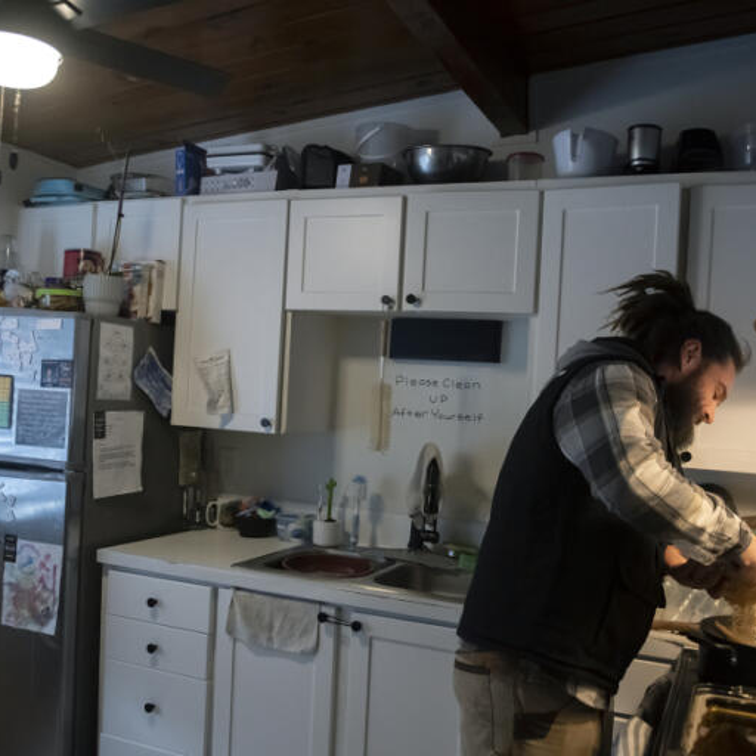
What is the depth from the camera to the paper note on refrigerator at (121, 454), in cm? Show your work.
Edges: (118, 410), (116, 496)
True span across the line of sight ≈ 30.1 cm
Span in pixels = √((118 − 116)² + (496 − 410)²) = 86 px
Focal length ≈ 780 px
Depth = focal length × true span / span in pixels = 780 × 30.1 / 86 = 273.0 cm
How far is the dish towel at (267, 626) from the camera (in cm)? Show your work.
Edges: (226, 615), (319, 632)
True span across the line of sight ≈ 28.4 cm
Span in pixels = √((319 − 226)² + (632 − 615)²) = 95 px
Depth = focal length × true span / span in pixels = 780 × 28.4 / 95 = 233.2 cm
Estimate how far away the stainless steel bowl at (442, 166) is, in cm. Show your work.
Edges: (405, 163), (489, 163)
True span across the line of sight ≈ 27.6 cm
Span in pixels = 489 − 405 = 84 px
Depth = focal length × true span / span in pixels = 780 × 27.6 / 84 = 256.3 cm
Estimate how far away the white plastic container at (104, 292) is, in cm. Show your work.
Edges: (82, 294), (126, 294)
True span across the line of sight ≈ 15.7 cm
Span in pixels = 126 − 82 = 44 px
Depth = focal length × true span / span in pixels = 780 × 15.7 / 44 = 278.3 cm
